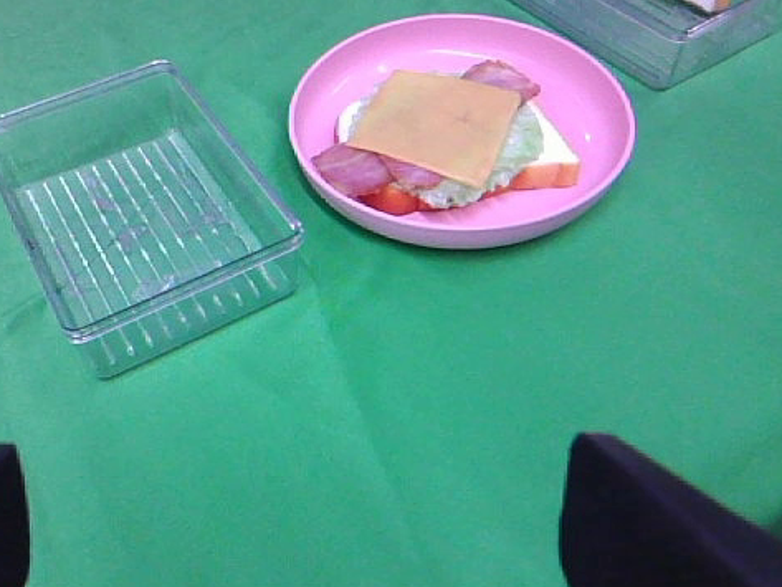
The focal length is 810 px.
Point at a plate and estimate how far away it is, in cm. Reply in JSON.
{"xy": [582, 98], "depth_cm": 53.4}
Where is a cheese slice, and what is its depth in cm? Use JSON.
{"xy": [438, 123], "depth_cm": 50.1}
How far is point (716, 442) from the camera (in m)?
0.391
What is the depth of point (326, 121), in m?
0.543
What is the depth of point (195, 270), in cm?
48.0
